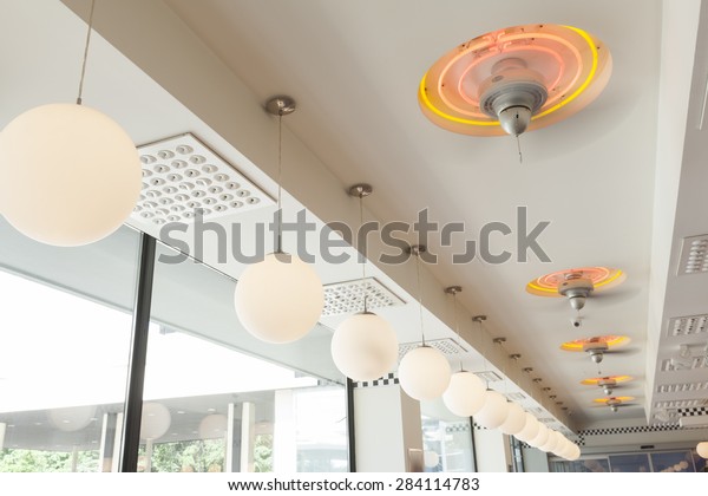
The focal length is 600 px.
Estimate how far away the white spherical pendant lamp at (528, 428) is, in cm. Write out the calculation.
Edge pixels: (534, 415), (520, 440)
Real span ≈ 24.9 cm
Span in the image = sqrt((534 - 520)^2 + (440 - 415)^2) = 29 px
Distance = focal length * real span / span in the image = 600 * 24.9 / 29 = 515.2 cm
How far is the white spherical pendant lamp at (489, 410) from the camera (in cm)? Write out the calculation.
Edge pixels: (500, 394), (483, 428)
Real span ≈ 23.9 cm
Span in the image = sqrt((500 - 483)^2 + (428 - 394)^2) = 38 px
Distance = focal length * real span / span in the image = 600 * 23.9 / 38 = 377.4 cm
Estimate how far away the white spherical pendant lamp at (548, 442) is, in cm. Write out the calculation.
Edge pixels: (556, 431), (543, 451)
Real span ≈ 27.6 cm
Span in the image = sqrt((556 - 543)^2 + (451 - 431)^2) = 24 px
Distance = focal length * real span / span in the image = 600 * 27.6 / 24 = 690.0 cm
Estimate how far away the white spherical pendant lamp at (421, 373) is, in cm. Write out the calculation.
Edge pixels: (424, 345), (424, 401)
Real span ≈ 23.8 cm
Span in the image = 401 - 345 = 56 px
Distance = focal length * real span / span in the image = 600 * 23.8 / 56 = 255.0 cm
